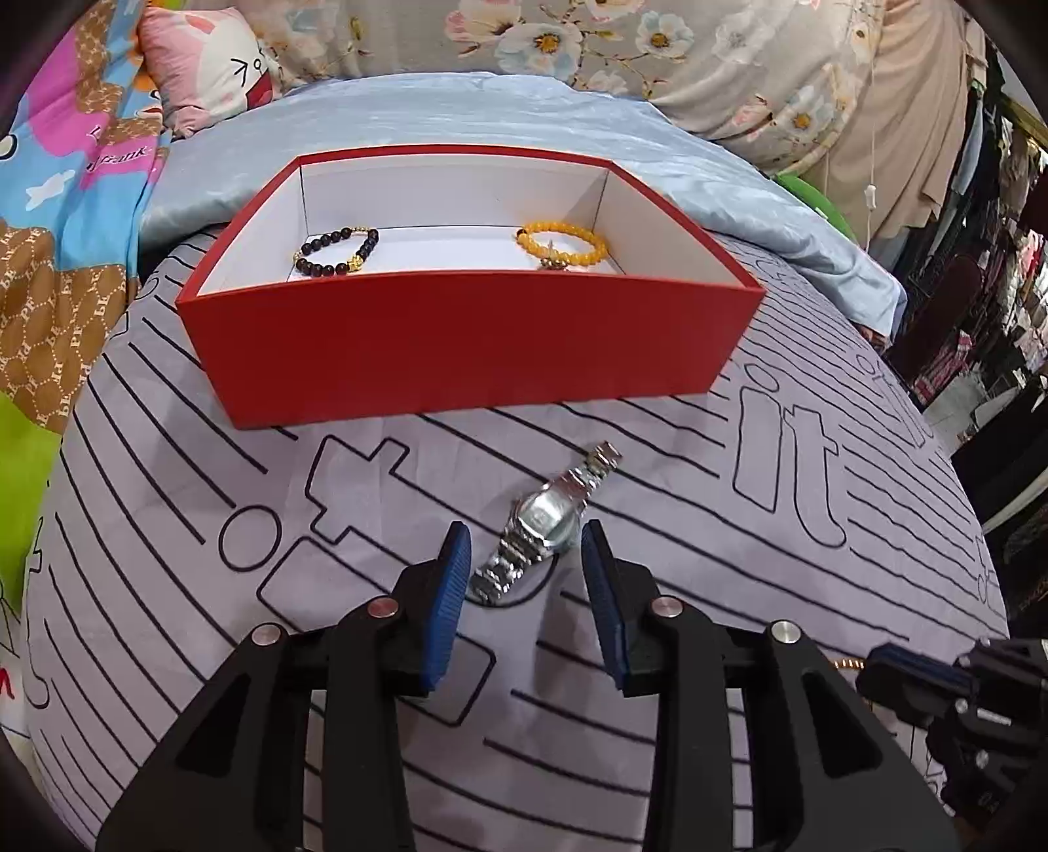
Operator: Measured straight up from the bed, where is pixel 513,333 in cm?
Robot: 4.0 centimetres
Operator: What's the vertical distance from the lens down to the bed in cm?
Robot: 12.8 centimetres
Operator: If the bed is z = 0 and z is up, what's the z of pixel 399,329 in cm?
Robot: 4.4 centimetres
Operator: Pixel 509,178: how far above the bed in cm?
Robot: 3.6 centimetres
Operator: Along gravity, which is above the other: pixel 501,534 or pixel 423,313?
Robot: pixel 423,313
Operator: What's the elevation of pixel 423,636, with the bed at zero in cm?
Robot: 4.3 centimetres
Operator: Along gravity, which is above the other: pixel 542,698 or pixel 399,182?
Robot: pixel 399,182
